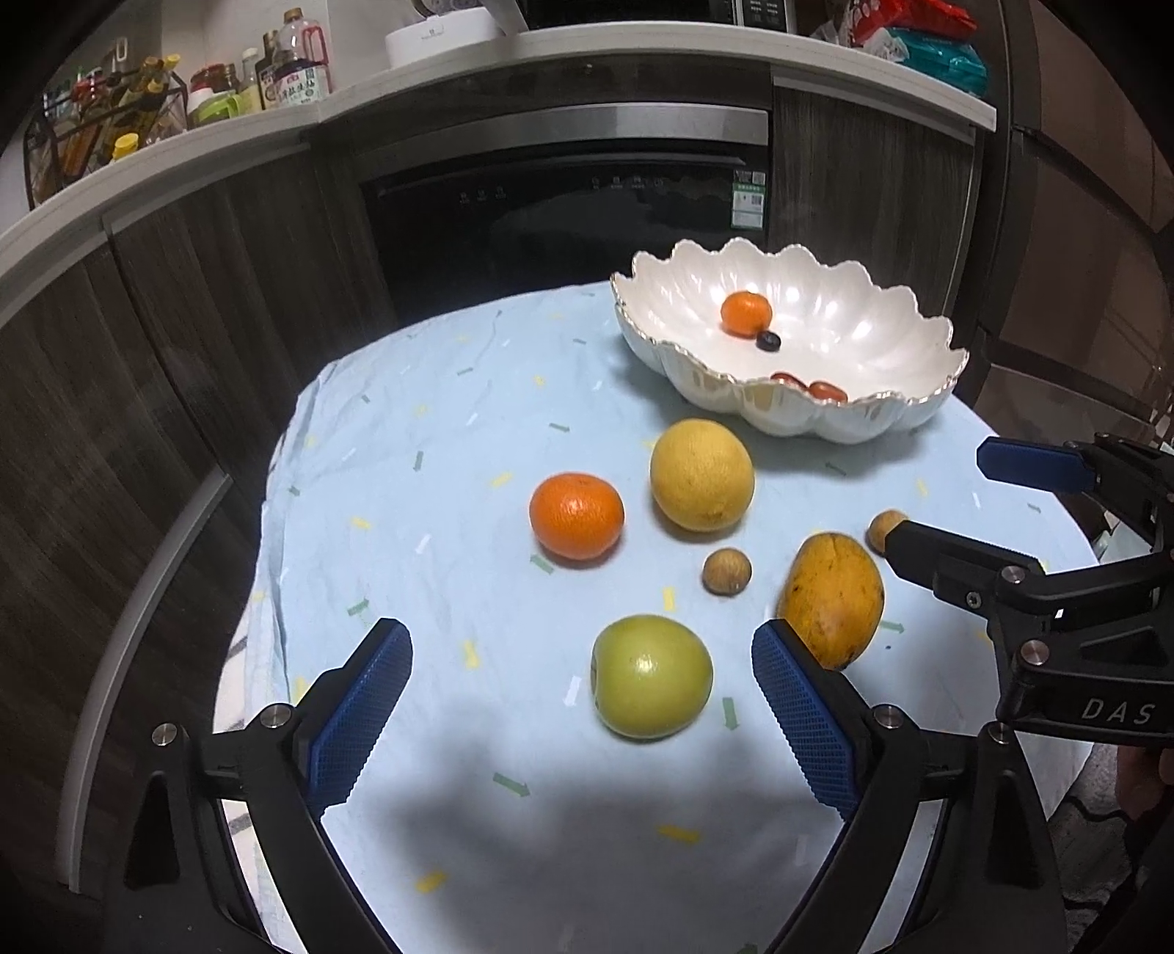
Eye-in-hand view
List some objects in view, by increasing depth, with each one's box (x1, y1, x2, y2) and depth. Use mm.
1. green apple: [591, 615, 713, 740], 142 mm
2. yellow lemon: [650, 419, 755, 532], 205 mm
3. small orange fruit: [529, 473, 624, 561], 209 mm
4. red date: [808, 381, 848, 403], 281 mm
5. white scalloped bowl: [611, 238, 969, 444], 303 mm
6. small orange fruit: [721, 291, 773, 338], 344 mm
7. black oven: [362, 103, 770, 324], 543 mm

